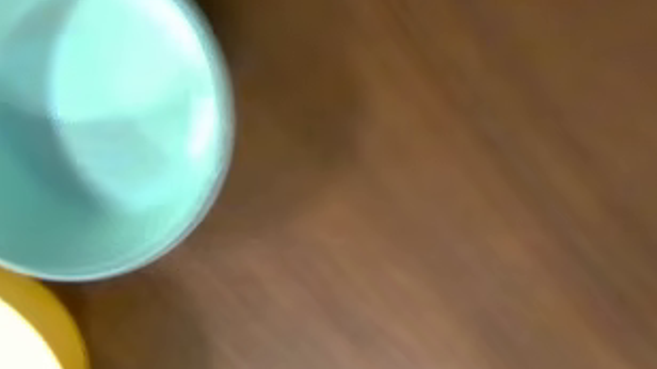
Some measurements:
### The spot at column 431, row 291 — depth? I need it in mm. Just the number.
301

### Quick sanity check: the spot at column 186, row 50 more than 110 mm out from the camera?
yes

### Next, the distance between the spot at column 75, row 103 and the spot at column 434, row 252. I need it in mm. Just the number.
161

### What's the distance to the spot at column 75, row 103 from the camera position? I need it in mm. Just the number.
288

### Is the spot at column 408, row 165 in excess of 500 mm from the lens?
no

### Looking at this photo, what's the depth of the spot at column 421, row 73? I need it in mm. Just the number.
282

